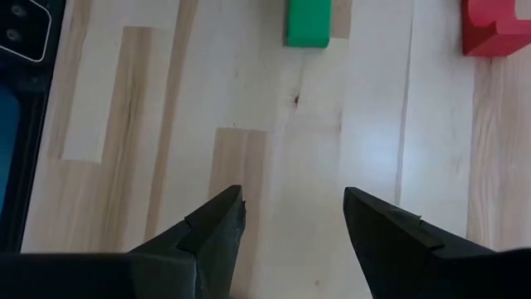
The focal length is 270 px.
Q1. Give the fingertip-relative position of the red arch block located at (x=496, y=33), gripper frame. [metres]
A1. 0.123 right, 0.065 up, 0.077 forward

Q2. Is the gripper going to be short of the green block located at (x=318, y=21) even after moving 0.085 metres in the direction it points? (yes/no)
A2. Yes

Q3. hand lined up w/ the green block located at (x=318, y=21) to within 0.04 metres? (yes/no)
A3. No

